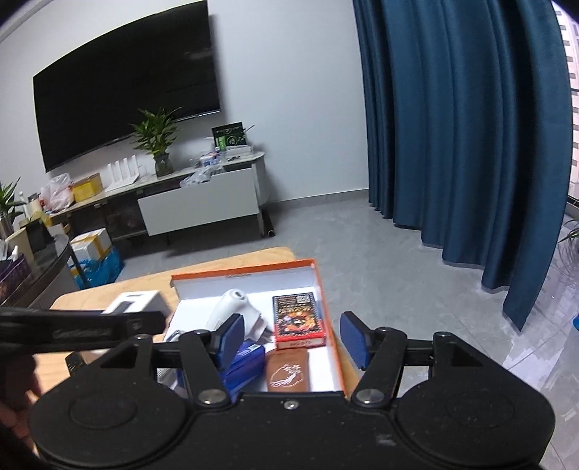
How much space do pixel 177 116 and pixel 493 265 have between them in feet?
5.85

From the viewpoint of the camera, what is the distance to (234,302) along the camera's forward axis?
303mm

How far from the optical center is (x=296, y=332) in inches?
11.82

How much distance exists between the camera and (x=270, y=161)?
167.3 cm

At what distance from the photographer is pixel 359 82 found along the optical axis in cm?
143.5

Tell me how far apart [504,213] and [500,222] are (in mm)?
39

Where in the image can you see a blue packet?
[240, 361]

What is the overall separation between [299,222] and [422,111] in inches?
38.34

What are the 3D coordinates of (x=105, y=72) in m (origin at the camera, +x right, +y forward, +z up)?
(-1.188, 1.103, 1.161)

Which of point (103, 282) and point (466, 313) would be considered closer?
point (466, 313)

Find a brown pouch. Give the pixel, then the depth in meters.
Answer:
(287,372), 0.253 meters

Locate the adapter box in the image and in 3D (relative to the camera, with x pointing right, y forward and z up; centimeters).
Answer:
(133, 302), at (-12.7, 18.8, -3.9)

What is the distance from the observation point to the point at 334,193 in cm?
183.3

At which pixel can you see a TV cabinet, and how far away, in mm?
(199,202), 1257 mm

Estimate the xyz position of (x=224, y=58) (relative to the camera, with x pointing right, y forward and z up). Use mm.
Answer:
(-409, 1289, 1197)

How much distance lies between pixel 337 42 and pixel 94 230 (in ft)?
6.16

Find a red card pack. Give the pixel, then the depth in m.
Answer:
(298, 319), 0.319 m

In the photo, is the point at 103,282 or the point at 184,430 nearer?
the point at 184,430

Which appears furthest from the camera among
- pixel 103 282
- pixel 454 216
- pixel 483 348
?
pixel 103 282

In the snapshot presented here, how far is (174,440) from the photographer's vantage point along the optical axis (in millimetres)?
40

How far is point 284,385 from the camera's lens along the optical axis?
0.785ft

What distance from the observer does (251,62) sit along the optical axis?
132.3 centimetres
